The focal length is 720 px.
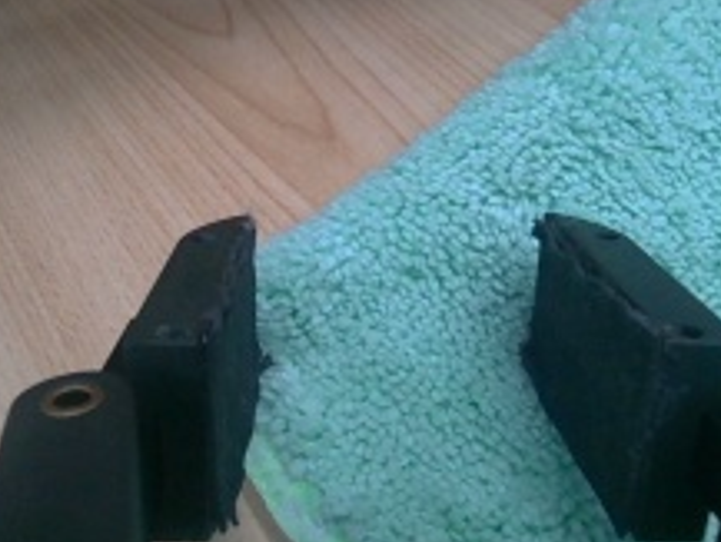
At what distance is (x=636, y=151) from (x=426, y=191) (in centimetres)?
3.3

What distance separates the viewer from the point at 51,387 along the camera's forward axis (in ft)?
0.227

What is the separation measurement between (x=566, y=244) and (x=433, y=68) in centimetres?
6.7

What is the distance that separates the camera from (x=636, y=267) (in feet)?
0.274

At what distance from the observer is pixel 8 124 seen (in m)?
0.152

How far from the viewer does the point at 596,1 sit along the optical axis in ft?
0.492

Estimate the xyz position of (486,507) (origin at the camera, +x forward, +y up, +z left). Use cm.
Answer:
(8.6, -2.7, -1.5)

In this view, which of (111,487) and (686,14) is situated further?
(686,14)

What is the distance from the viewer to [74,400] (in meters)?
0.069

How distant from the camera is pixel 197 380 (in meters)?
0.071

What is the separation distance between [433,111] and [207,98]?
4.8 centimetres

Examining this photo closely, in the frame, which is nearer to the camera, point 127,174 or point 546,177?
point 546,177

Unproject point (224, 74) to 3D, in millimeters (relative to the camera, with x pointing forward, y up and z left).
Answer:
(152, 42, 29)

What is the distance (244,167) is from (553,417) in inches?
3.01

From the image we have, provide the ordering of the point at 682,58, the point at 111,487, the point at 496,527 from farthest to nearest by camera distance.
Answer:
the point at 682,58 → the point at 496,527 → the point at 111,487

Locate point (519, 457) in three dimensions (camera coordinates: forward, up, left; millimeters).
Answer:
(89, -22, -19)

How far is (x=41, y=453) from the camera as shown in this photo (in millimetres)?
61

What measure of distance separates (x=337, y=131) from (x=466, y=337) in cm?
5.9

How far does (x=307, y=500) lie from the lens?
8.8 cm

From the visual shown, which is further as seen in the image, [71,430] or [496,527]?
[496,527]

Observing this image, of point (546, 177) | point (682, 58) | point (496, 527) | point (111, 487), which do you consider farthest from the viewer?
point (682, 58)

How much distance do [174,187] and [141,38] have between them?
0.046 meters

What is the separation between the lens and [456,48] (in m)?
0.148
